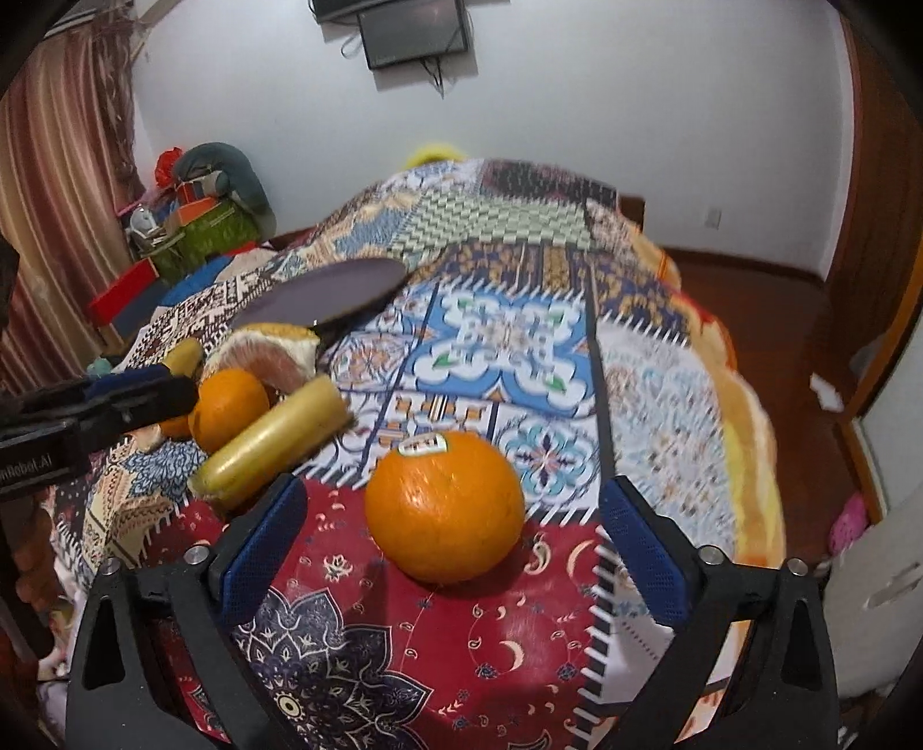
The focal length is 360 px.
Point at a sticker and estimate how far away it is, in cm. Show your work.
Location: (427, 443)
Opposite edges: (397, 449), (446, 440)
Size in pixels = √((446 − 397)² + (449 − 440)²) = 50 px
True size ≈ 2.0 cm
Distance from the camera = focal length × true size / size in pixels = 360 × 2.0 / 50 = 14.4 cm
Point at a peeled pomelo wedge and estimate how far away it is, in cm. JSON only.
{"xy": [277, 352], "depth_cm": 24.5}
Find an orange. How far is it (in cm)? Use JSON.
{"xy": [443, 498], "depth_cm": 12.4}
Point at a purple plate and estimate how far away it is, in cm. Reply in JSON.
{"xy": [325, 295], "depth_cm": 36.5}
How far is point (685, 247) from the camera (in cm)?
132.9
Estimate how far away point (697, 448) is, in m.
0.19
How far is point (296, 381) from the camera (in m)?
0.25
